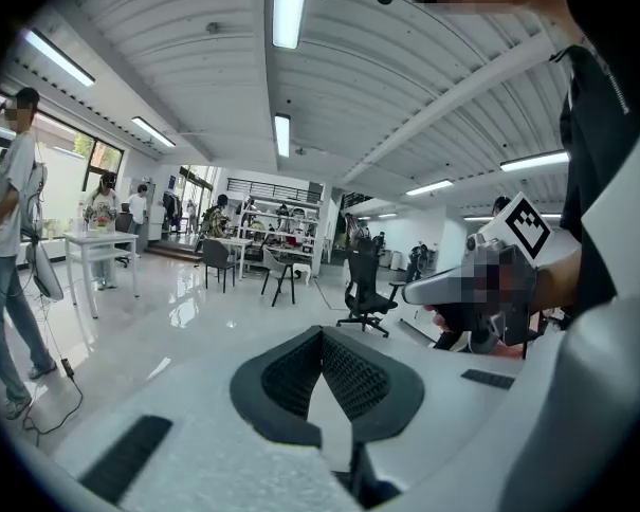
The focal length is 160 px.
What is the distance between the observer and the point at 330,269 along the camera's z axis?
187.62 inches

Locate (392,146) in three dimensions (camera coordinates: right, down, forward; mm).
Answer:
(1175, -1739, 2101)

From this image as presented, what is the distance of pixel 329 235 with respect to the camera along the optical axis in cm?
546.8

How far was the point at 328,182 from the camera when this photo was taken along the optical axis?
4.28m

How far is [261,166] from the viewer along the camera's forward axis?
387.6cm

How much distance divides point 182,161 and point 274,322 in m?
5.14

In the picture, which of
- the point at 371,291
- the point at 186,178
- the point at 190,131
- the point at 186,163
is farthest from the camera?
the point at 186,178

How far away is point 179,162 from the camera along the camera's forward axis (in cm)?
330.5

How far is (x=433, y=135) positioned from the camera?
5.724 ft

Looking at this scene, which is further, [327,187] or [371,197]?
[371,197]

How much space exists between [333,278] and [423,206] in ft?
12.98

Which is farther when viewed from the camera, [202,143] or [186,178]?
[186,178]

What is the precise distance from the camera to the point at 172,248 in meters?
3.36

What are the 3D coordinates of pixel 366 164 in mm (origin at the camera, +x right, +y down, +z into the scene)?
(957, -1863, 2904)

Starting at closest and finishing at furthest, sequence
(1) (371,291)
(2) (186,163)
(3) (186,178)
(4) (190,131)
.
(1) (371,291) < (4) (190,131) < (2) (186,163) < (3) (186,178)

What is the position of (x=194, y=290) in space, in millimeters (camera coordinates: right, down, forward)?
(-1919, 549, 2052)

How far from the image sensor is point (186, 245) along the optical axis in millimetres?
3722

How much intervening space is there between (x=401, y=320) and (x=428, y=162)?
2971 millimetres

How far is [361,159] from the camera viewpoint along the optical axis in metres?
3.06

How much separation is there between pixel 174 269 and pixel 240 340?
101.45 inches

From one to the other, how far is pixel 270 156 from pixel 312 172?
1276 mm

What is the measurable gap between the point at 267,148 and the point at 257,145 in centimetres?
22.4

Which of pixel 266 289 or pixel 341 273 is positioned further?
pixel 341 273
